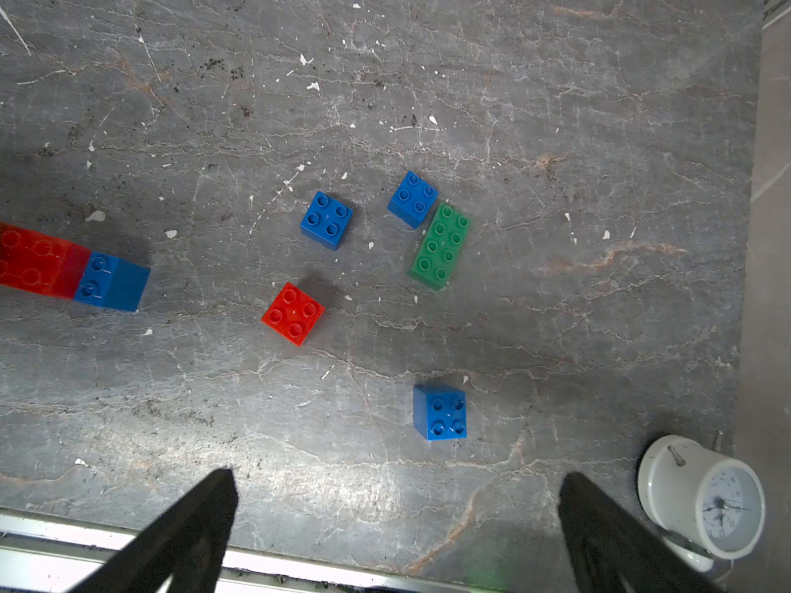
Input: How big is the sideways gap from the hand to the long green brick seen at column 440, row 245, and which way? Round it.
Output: 3 cm to the right.
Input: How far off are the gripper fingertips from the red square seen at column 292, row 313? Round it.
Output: 17 cm.
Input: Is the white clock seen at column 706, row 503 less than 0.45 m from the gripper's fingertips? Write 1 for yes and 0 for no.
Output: 1
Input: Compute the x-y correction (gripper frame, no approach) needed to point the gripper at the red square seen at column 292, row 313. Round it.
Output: 8 cm to the left, then 3 cm down.
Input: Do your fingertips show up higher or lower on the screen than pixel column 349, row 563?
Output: Higher.
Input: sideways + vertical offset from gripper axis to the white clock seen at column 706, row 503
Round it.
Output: 25 cm to the right, then 18 cm down.
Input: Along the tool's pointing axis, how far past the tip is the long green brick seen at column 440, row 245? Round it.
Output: 21 cm.
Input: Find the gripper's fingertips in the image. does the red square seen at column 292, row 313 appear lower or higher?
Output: Higher.
